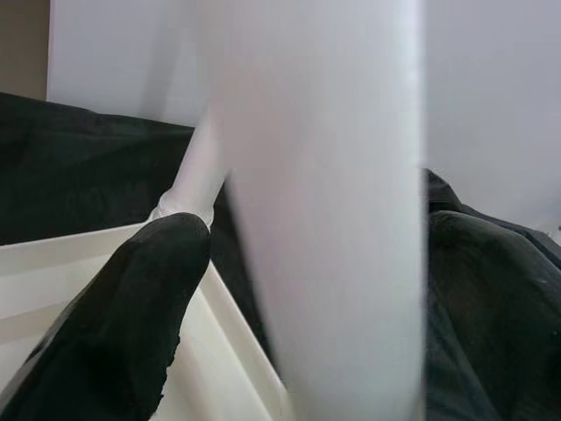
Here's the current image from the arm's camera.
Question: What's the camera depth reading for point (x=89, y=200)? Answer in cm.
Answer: approximately 31cm

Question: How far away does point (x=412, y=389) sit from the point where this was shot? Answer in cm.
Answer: approximately 7cm

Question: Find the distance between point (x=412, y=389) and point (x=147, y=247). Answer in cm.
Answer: approximately 6cm

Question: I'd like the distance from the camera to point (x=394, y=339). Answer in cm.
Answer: approximately 7cm

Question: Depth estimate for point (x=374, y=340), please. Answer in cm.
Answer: approximately 7cm

